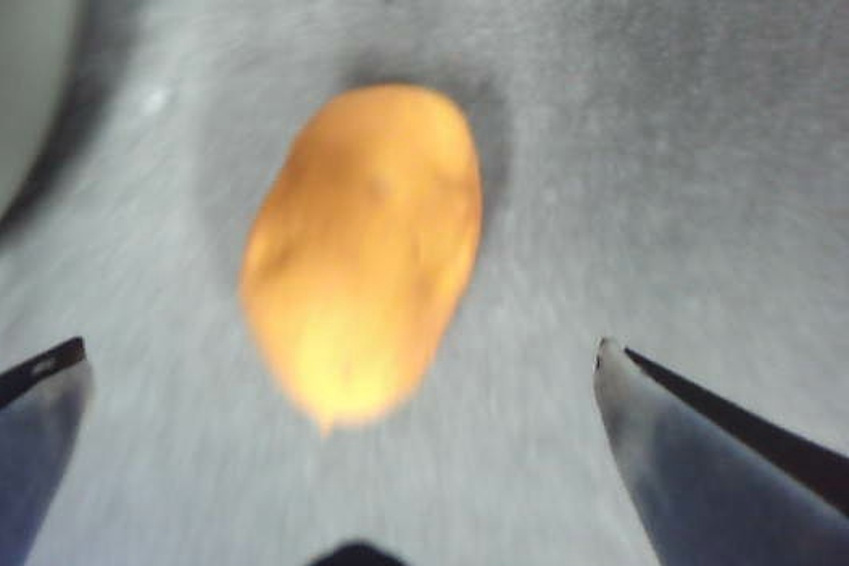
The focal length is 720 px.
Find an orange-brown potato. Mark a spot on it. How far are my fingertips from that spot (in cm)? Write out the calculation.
Where the fingertips would meet: at (345, 357), depth ≈ 13.4 cm
Orange-brown potato: at (363, 239), depth ≈ 18.5 cm
Forward = object depth - fingertip depth = 18.5 - 13.4 = 5.1 cm
Right of the fingertips ≈ 0.4 cm
Down from the fingertips ≈ -2.0 cm
Straight-line distance = √(forward² + right² + down²) = √(5.1² + 0.4² + (-2.0)²) = 5.5 cm
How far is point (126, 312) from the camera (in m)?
0.252
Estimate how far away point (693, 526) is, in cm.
10.4
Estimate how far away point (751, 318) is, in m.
0.222
